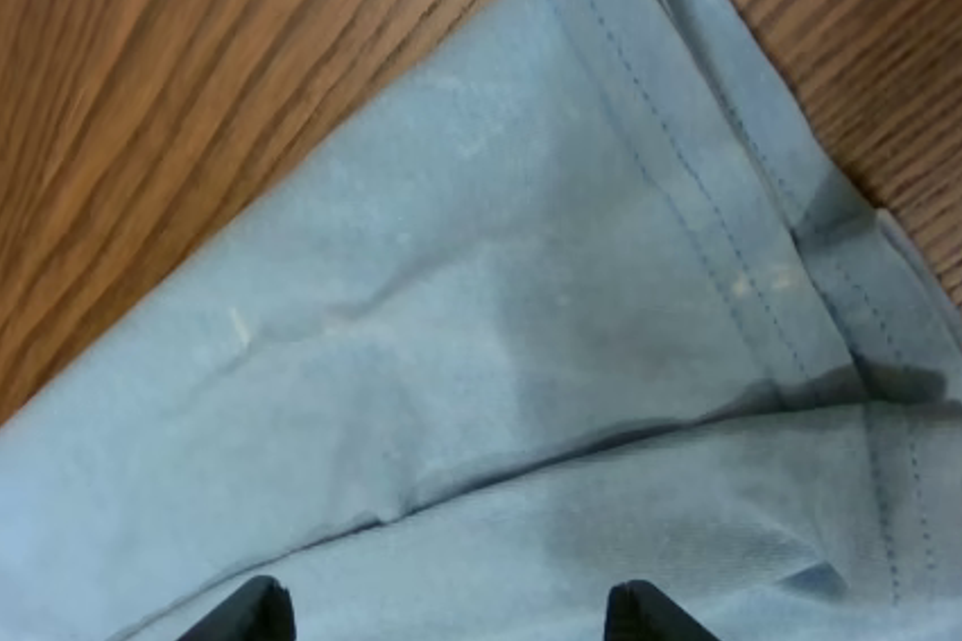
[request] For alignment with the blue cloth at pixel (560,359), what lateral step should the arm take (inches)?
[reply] Right 1.0 in
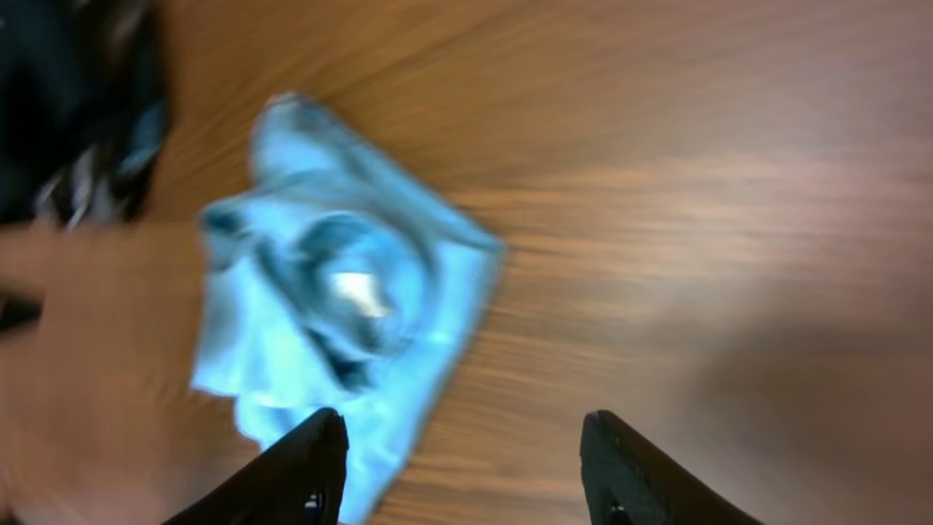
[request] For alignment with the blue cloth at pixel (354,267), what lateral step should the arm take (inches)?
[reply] Left 2.6 in
